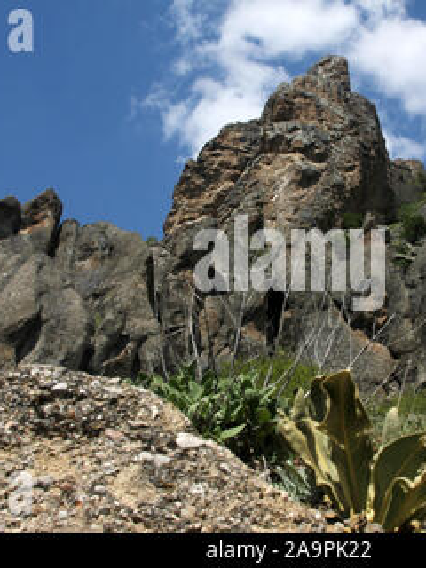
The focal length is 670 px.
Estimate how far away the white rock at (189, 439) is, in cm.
378.8
